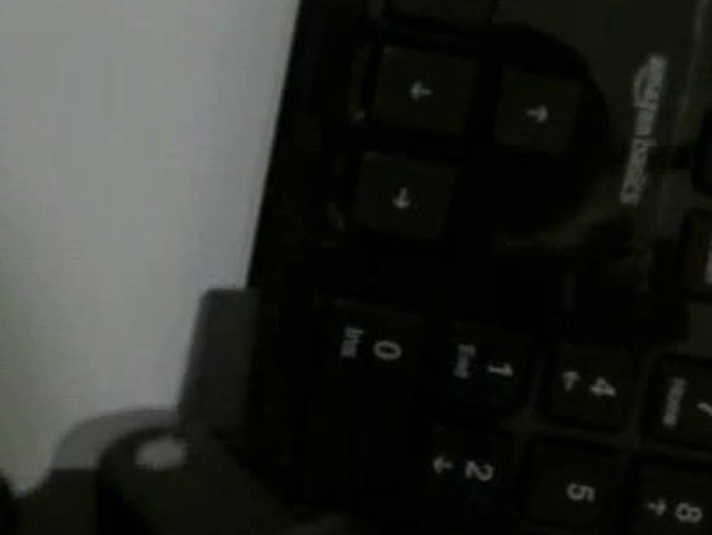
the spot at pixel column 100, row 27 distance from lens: 23.2 cm
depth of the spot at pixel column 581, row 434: 23.8 cm
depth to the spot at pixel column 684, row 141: 23.2 cm
